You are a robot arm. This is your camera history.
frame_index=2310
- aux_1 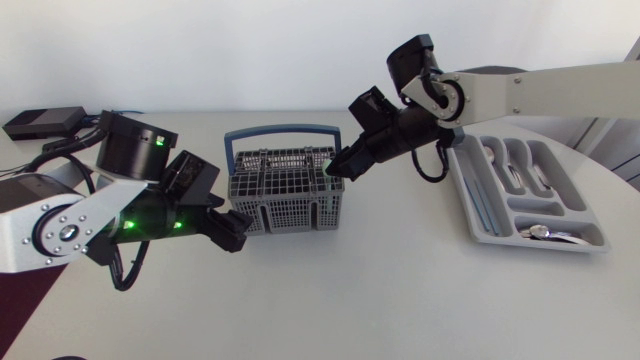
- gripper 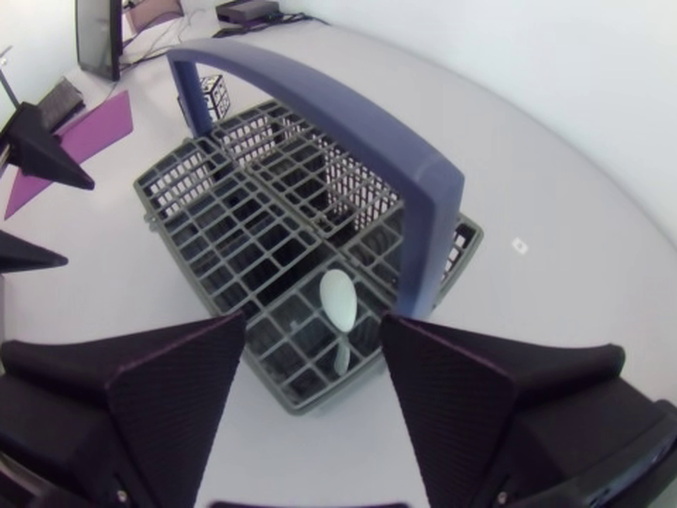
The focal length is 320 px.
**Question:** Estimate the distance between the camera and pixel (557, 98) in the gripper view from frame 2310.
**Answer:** I'd estimate 15.1 inches.

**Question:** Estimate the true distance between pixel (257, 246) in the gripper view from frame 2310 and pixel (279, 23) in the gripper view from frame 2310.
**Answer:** About 32.4 inches apart.

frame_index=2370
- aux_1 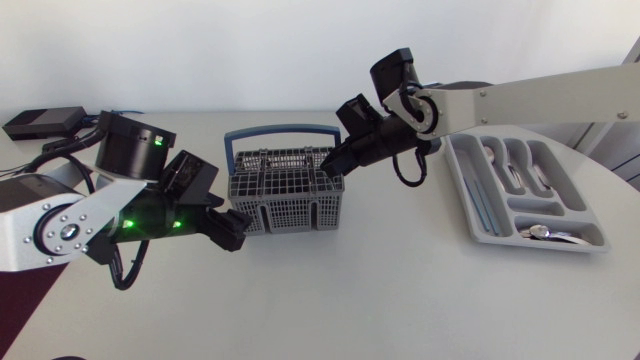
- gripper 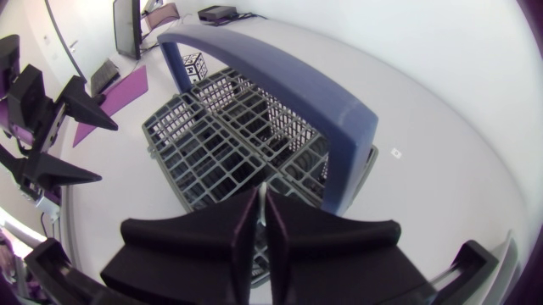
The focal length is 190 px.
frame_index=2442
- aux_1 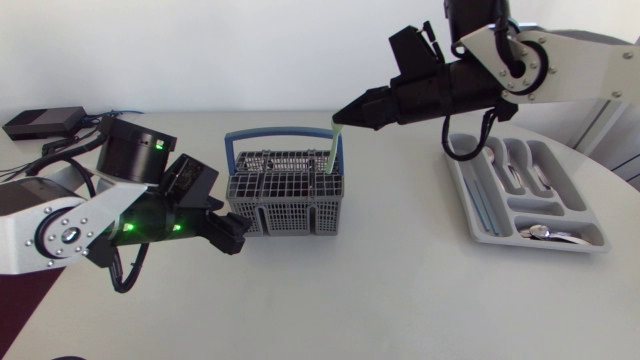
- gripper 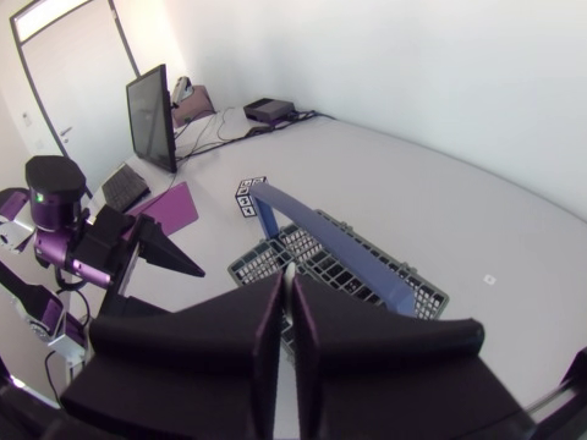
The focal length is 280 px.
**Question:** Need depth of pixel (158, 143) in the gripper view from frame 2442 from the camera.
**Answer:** Maybe 35.9 inches.

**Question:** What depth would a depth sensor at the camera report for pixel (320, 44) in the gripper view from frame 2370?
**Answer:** I'd say 19.9 inches.

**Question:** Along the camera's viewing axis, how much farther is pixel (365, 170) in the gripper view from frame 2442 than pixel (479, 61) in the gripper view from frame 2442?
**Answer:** About 9.5 inches.

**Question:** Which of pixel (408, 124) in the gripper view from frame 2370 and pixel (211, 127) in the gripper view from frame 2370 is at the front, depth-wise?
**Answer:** It looks like pixel (211, 127) in the gripper view from frame 2370 is nearer.

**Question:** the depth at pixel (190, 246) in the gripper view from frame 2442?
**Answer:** The depth is 23.2 inches.

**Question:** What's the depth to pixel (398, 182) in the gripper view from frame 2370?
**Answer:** Estimated at 9.3 inches.

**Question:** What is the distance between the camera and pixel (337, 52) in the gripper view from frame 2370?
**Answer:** Pixel (337, 52) in the gripper view from frame 2370 sits about 18.6 inches away.

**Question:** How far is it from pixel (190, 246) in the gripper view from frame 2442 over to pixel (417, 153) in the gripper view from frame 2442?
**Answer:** The distance is about 23.1 inches.

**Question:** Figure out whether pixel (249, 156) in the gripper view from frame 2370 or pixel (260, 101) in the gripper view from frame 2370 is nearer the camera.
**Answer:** Pixel (249, 156) in the gripper view from frame 2370.

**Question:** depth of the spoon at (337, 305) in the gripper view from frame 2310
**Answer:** Maybe 5.2 inches.

